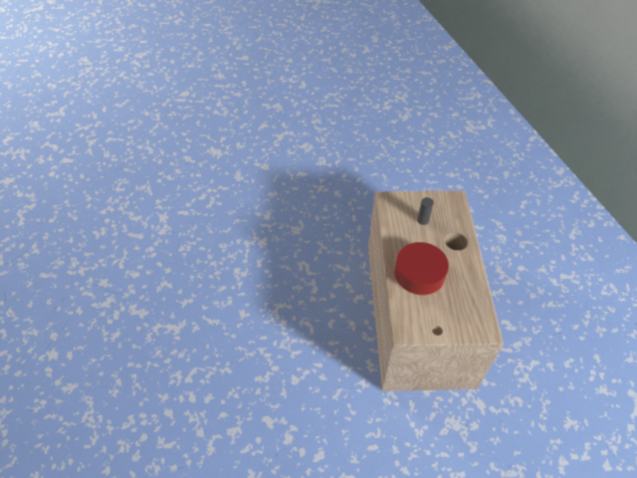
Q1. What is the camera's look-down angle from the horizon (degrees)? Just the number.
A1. 52

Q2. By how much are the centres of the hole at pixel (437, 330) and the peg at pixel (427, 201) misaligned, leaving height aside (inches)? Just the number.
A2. 3.1

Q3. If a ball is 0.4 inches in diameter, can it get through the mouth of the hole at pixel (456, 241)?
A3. Yes

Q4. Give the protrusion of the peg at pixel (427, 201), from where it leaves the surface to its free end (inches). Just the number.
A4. 0.7

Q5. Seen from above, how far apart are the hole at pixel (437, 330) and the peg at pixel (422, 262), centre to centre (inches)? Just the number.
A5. 1.5

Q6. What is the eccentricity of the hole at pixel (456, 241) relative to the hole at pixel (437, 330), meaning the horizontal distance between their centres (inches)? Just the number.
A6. 2.6

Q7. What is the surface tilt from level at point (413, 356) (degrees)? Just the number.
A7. 90

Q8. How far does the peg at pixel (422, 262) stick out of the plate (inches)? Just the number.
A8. 0.5

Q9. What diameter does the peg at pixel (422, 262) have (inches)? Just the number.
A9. 1.2

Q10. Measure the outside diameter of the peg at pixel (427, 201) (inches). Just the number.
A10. 0.3

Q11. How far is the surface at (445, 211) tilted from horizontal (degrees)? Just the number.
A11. 0

